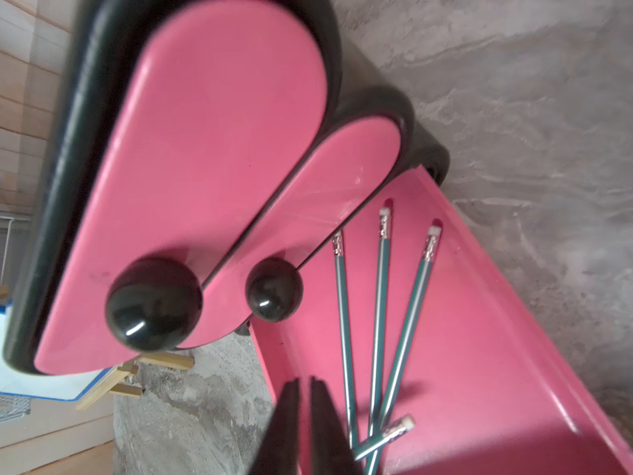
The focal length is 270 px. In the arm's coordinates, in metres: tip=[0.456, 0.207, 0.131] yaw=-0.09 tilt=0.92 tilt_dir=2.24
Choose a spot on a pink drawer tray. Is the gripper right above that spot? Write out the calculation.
Pink drawer tray: at (512, 424)
Going straight down, the gripper lands at: (418, 347)
Offset right in the picture ≈ 0.045 m
Offset up in the picture ≈ -0.029 m
Picture right, in the arm's axes = (cos(yaw), sin(yaw)) = (cos(-0.09), sin(-0.09)) = (0.996, -0.090)
Picture up, in the arm's axes = (-sin(yaw), cos(yaw)) = (0.090, 0.996)
Move = offset right · picture right + offset up · picture up = 0.045 · (0.996, -0.090) + (-0.029) · (0.090, 0.996) = (0.042, -0.033) m
Goal = tip + move = (0.456, 0.207) + (0.042, -0.033) = (0.498, 0.174) m
Distance to move = √(0.042² + (-0.033)²) = 0.053 m
Lined up (within 0.02 m)? 0.053 ≥ 0.02, so no
